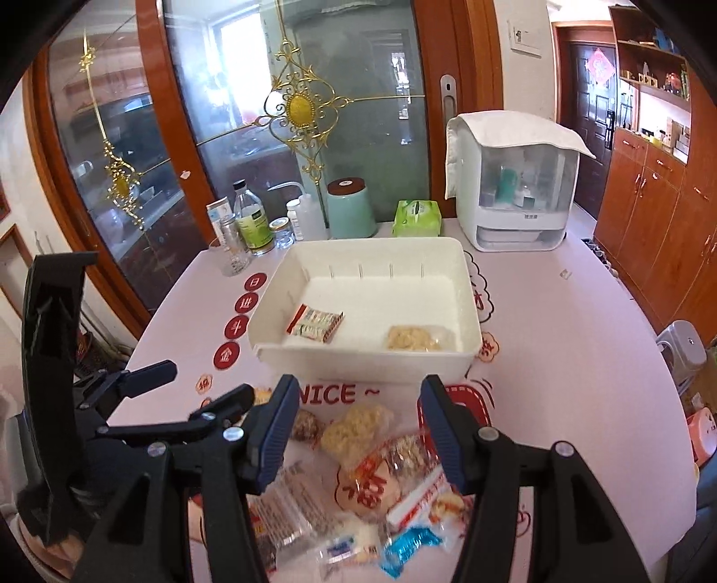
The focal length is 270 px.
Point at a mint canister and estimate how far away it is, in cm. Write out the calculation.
Pixel: (352, 209)
Opposite edges: (328, 210), (371, 206)
Size in pixels = √((371 - 328)² + (210 - 206)²) = 43 px
True size ≈ 9.9 cm
Depth = focal length × true size / size in pixels = 270 × 9.9 / 43 = 62.2 cm
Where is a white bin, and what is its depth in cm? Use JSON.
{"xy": [448, 363], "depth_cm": 31.5}
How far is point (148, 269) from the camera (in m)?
1.10
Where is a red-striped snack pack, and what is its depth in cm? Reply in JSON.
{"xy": [316, 323], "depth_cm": 45.3}
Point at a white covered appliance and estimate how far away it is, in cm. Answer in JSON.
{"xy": [516, 180], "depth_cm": 43.7}
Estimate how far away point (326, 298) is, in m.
0.52
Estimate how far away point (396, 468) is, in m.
0.27
